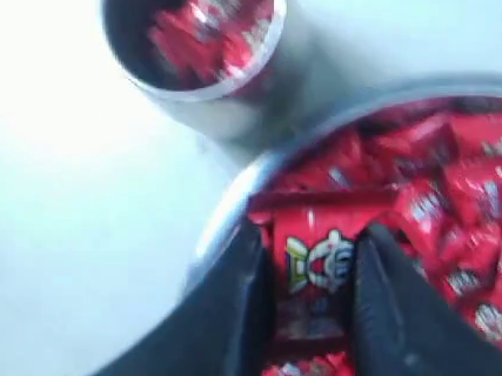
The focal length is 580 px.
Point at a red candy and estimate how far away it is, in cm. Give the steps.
Position in the image: (482, 182)
Edges: (478, 160), (485, 221)
Size in the image = √((485 - 478)² + (221 - 160)²) = 61 px
Real size ≈ 2.5 cm
Distance = focal length · real size / size in the image = 580 · 2.5 / 61 = 23.8 cm
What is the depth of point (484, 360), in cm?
7.1
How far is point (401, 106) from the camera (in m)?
0.23
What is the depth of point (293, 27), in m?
0.21
